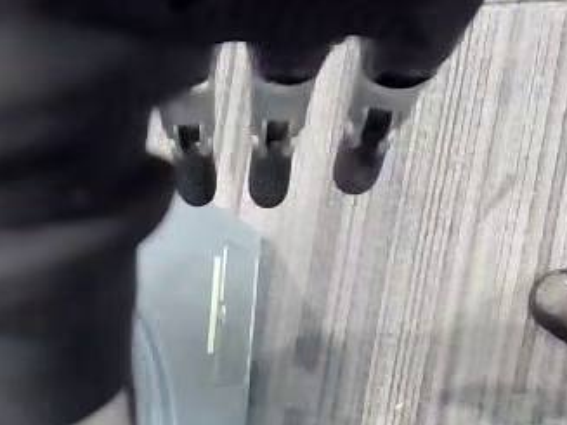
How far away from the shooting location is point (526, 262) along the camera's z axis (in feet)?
1.833

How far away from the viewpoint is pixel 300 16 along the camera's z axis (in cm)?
7.2

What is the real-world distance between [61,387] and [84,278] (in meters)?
0.014

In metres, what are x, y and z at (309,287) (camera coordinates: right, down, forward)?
(0.030, 0.089, 0.619)

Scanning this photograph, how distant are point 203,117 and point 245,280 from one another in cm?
44.9

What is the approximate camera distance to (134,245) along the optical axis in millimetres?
61

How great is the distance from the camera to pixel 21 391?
5.5 centimetres

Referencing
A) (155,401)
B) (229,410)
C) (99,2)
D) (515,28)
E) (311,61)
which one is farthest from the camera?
(515,28)

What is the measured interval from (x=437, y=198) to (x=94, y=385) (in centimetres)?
57.2

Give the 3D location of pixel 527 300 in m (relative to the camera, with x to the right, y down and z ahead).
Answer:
(0.251, 0.092, 0.551)

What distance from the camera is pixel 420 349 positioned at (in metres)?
0.569

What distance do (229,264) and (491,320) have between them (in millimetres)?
281

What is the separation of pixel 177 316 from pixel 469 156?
366 millimetres

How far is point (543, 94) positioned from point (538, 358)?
27.5cm

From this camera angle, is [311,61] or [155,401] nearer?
[311,61]

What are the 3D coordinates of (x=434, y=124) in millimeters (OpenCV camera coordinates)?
(167, -96, 617)

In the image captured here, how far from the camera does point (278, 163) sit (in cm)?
17.1

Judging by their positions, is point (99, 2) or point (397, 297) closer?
point (99, 2)

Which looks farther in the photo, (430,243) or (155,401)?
(430,243)

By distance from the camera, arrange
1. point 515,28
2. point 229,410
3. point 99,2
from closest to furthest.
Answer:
point 99,2 < point 229,410 < point 515,28

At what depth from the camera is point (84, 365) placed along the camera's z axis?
0.192 feet

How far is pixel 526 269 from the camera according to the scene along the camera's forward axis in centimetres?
55.7

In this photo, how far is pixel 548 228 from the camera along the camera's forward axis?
0.561m
